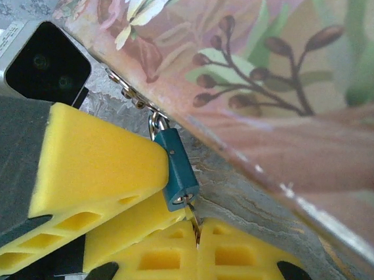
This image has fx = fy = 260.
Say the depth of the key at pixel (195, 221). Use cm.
9.0 centimetres.
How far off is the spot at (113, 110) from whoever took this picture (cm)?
24.9 centimetres.
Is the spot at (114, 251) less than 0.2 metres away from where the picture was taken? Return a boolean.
True
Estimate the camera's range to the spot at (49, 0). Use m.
0.646 metres.
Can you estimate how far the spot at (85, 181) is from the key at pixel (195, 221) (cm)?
3.9 centimetres.
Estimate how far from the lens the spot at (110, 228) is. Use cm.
12.0 centimetres.
